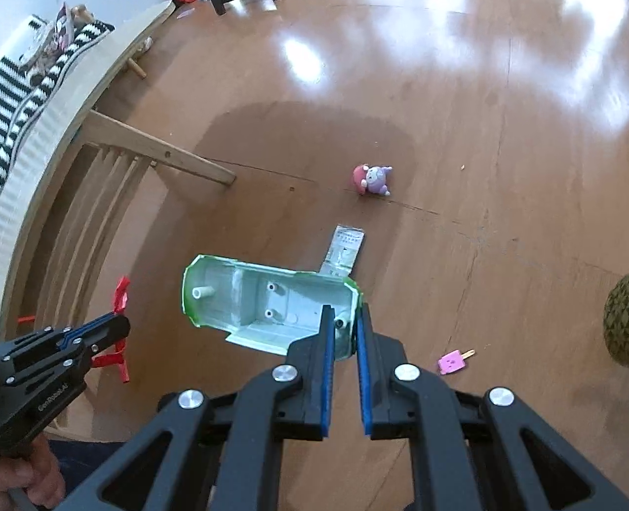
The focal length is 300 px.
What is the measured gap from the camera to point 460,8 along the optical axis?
694 millimetres

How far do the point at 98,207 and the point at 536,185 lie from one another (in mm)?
955

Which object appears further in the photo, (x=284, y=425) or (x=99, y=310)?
(x=99, y=310)

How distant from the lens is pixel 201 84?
96.7 cm

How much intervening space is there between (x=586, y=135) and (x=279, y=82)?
33.81 inches

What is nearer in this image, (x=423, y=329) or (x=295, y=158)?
(x=423, y=329)

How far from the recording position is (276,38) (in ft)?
3.005

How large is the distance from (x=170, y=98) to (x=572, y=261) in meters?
1.397

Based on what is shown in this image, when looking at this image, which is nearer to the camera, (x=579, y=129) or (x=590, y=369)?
(x=590, y=369)

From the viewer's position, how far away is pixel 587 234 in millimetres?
409

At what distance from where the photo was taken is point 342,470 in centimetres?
44.9

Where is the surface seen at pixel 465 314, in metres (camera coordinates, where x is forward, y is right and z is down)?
(0.464, 0.255, 0.103)

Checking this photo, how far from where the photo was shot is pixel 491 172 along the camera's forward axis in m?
0.516

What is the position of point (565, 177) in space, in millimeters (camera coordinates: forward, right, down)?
(453, 516, -157)

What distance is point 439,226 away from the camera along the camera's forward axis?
0.524m

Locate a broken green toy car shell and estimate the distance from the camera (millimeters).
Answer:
(265, 302), 148 millimeters

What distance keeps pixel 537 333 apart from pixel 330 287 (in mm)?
477

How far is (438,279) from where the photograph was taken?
49.8 cm
